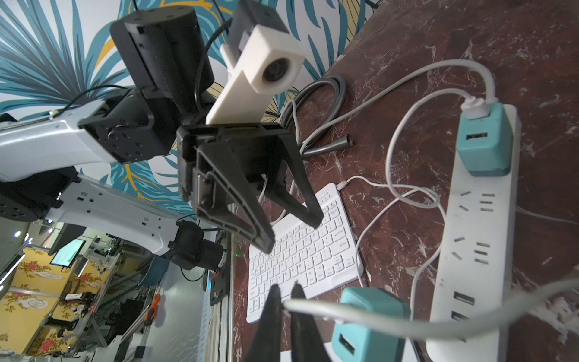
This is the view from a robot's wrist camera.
### Pixel (347, 194) closer than pixel (211, 29)?
Yes.

### Let me check the distance from pixel (241, 262) to pixel (255, 83). Round it. Answer in a sentence.
From pixel (241, 262) to pixel (255, 83) it is 42 cm.

### Could you check which is nearer to the camera, pixel (241, 262) or pixel (467, 288)? Answer in a sentence.
Weighing pixel (241, 262) against pixel (467, 288) for camera distance, the nearer is pixel (467, 288).

### Please tell me the depth of pixel (255, 83) as seen from the camera. Round it. Answer in a sentence.
Pixel (255, 83) lies at roughly 14 cm from the camera.

